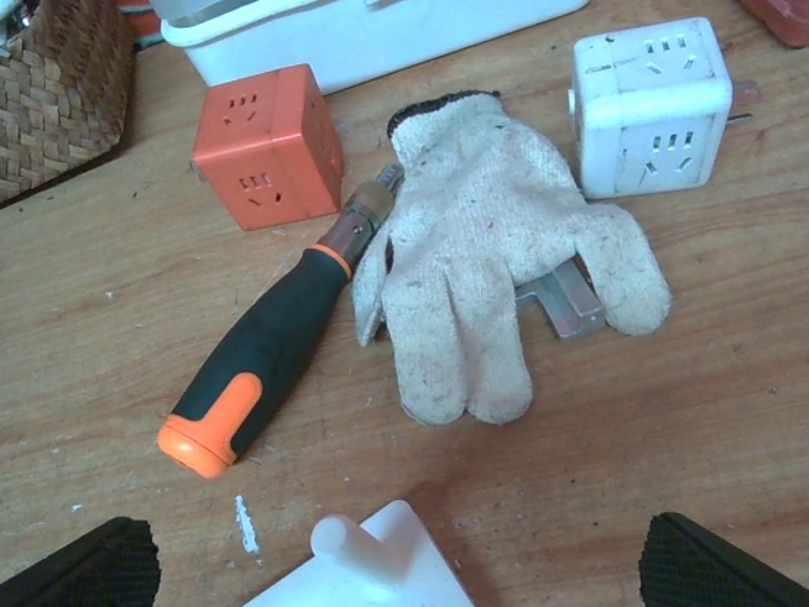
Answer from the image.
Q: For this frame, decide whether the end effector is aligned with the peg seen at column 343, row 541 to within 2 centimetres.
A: No
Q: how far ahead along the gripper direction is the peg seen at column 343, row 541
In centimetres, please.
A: About 4 centimetres
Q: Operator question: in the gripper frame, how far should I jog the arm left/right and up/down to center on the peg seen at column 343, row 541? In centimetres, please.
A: Left 2 centimetres, down 4 centimetres
